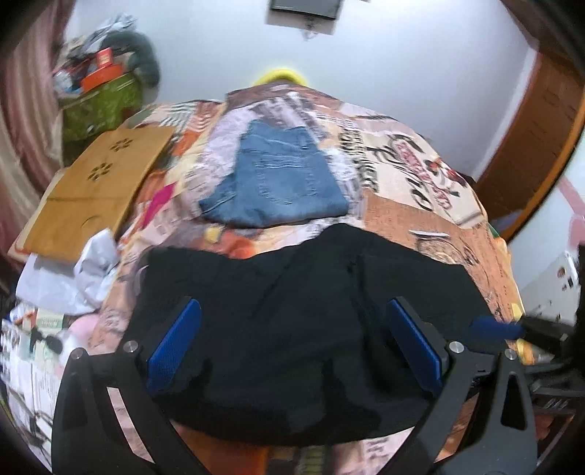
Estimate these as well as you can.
Prompt: How much further from the camera does the folded jeans at (278, 175) appear to be than the surface at (294, 276)? No need to be exact. Say it as you would aloud.
Response: eighteen centimetres

Prompt: How much further from the camera does the surface at (353, 145) appear to be than the surface at (309, 205)? No need to be exact. Say it as you would aloud.
Response: twenty centimetres

Prompt: How much further from the camera does the surface at (471, 178) appear to be than the printed bedspread at (421, 205)? No need to be exact. Say it as you would aloud.
Response: one hundred forty-five centimetres

Prompt: How much further from the camera does the surface at (216, 51) appear to be than the surface at (392, 404)? No need to be exact. Say it as you would aloud.
Response: eighty-five centimetres

Prompt: How far off is the surface at (343, 413) from whoever took this picture? No need to be exact. Say it as you would aloud.
Response: fourteen centimetres

Prompt: Calculate the distance from the folded jeans at (278, 175) to the printed bedspread at (421, 205). No need to be exact. Say it as you would aloud.
Response: thirty centimetres

